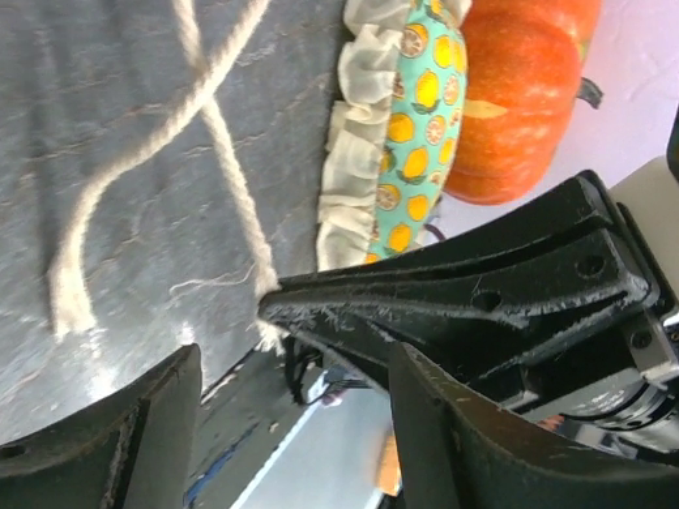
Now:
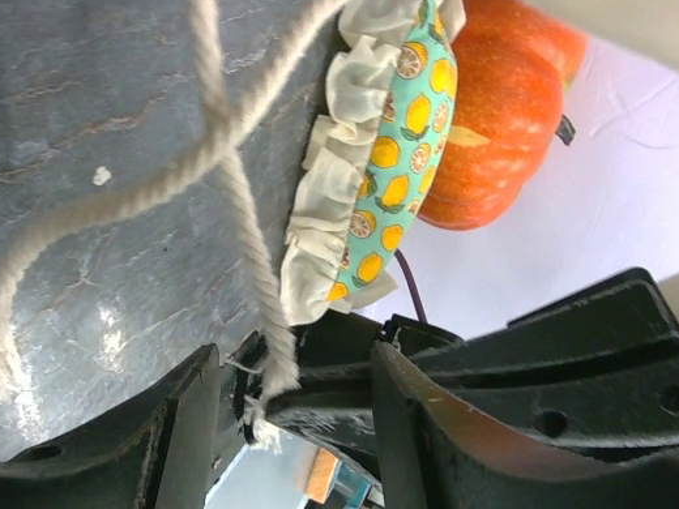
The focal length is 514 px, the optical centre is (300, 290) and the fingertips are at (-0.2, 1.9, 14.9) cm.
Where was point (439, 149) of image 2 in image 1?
[455, 121]
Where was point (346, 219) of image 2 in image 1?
[372, 194]
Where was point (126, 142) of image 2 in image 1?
[158, 123]
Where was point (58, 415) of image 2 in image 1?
[124, 353]
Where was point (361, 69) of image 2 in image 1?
[368, 55]
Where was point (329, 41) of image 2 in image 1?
[338, 34]
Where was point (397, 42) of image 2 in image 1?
[398, 26]
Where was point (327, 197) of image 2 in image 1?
[352, 175]
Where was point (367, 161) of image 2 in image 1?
[385, 137]
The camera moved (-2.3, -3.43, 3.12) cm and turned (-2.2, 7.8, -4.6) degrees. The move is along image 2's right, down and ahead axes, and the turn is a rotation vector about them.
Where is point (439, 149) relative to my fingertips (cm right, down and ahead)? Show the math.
Same point in image 1: (455, 121)
Lens distortion: small
With the camera's turn undone = (455, 121) rotated by (2.2, -7.8, 4.6) degrees = (396, 115)
Parallax in x = 396 - 439 = -43 px
Pixels from centre = 396 - 300 = 96 px
Depth = (focal length * move right - pixels from centre * move ahead) / parallax = (514 * (-2.3) - 96 * 3.12) / (-43) = (-1182.2 - 299.52) / (-43) = -1481.72 / (-43) = 34.5 cm
Right of the camera = (x - centre x) * depth / focal length = (439 - 300) * 34.5 / 514 = 9.3 cm
Down from the camera = (y - centre y) * depth / focal length = (149 - 290) * 34.5 / 514 = -9.5 cm
Offset = (right, down, depth) - fingertips = (9.3, -9.5, 34.5) - (-0.2, 1.9, 14.9) = (9.5, -11.4, 19.6) cm
Between the fingers? no
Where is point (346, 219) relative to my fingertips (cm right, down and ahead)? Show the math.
Same point in image 1: (372, 194)
Lens distortion: small
With the camera's turn undone = (372, 194) rotated by (2.2, -7.8, 4.6) degrees = (310, 178)
Parallax in y = 178 - 219 = -41 px
Pixels from centre = 178 - 290 = -112 px
Depth = (focal length * move down - pixels from centre * move ahead) / parallax = (514 * (-3.43) - (-112) * 3.12) / (-41) = (-1763.02 - (-349.44)) / (-41) = -1413.58 / (-41) = 34.5 cm
Right of the camera = (x - centre x) * depth / focal length = (346 - 300) * 34.5 / 514 = 3.1 cm
Down from the camera = (y - centre y) * depth / focal length = (219 - 290) * 34.5 / 514 = -4.8 cm
Offset = (right, down, depth) - fingertips = (3.1, -4.8, 34.5) - (-0.2, 1.9, 14.9) = (3.3, -6.7, 19.6) cm
Between the fingers? no
